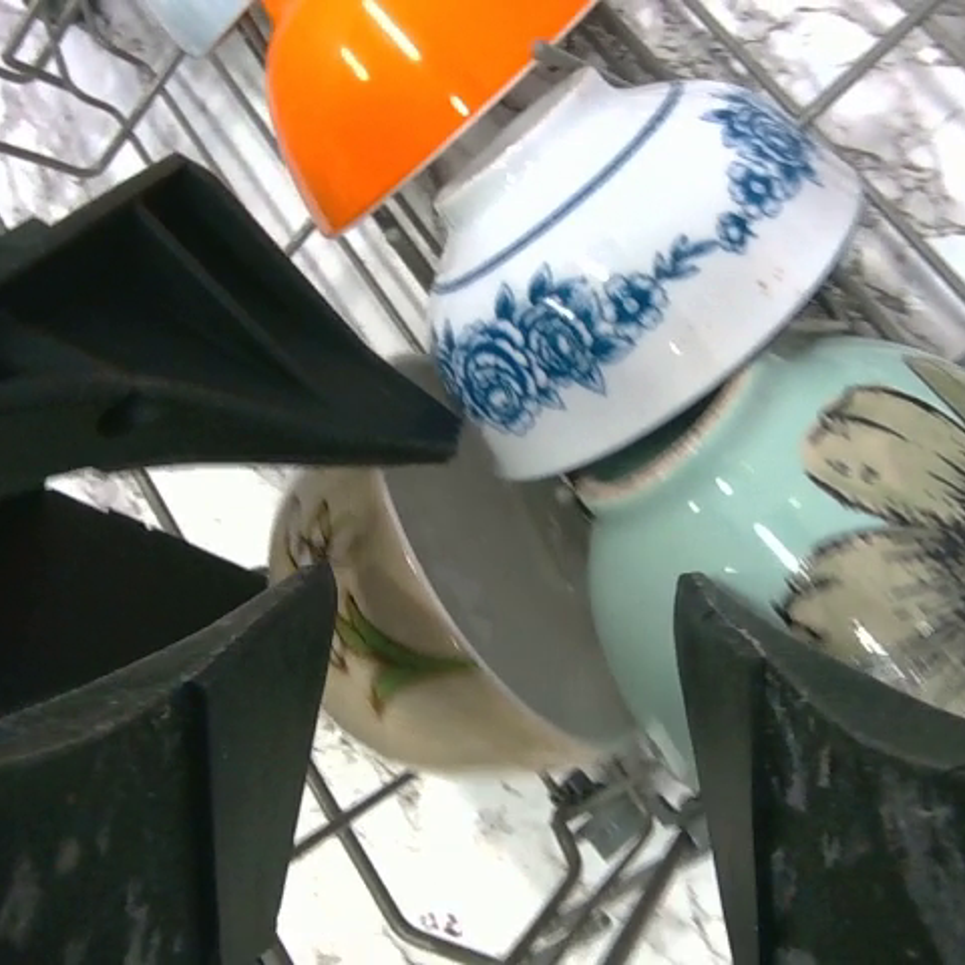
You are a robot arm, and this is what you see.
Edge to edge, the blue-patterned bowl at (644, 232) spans 0.095 metres.
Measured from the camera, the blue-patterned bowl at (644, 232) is 0.154 metres away.
